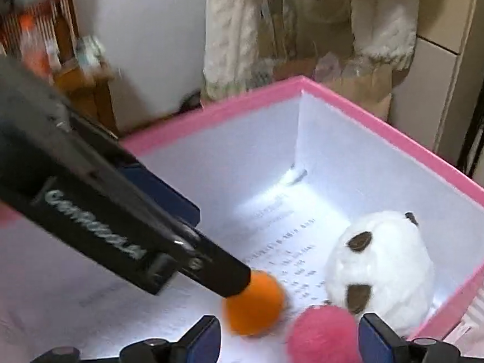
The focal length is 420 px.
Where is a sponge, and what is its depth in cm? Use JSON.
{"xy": [253, 304], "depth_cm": 25.8}
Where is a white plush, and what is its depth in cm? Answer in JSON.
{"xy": [381, 272], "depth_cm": 25.1}
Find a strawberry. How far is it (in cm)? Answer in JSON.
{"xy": [325, 359], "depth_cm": 23.4}
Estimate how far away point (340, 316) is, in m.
0.242
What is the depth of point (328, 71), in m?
1.022
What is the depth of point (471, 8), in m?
0.858
